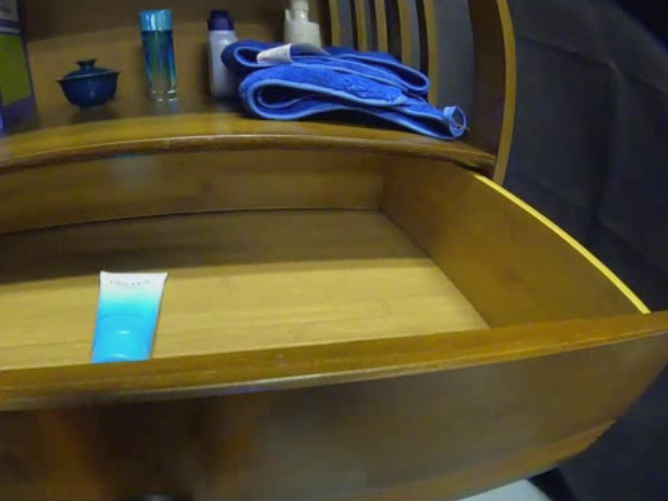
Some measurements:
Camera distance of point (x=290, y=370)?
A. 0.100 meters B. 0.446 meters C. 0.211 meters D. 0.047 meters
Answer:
A
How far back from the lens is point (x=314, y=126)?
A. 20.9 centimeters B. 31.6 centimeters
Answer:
B
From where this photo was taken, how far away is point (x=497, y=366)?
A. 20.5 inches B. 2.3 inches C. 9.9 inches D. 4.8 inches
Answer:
D
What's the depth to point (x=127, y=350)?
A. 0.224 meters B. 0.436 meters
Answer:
A
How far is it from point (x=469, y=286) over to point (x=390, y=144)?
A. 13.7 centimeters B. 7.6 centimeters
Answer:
A
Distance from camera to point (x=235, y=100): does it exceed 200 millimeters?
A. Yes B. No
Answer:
A
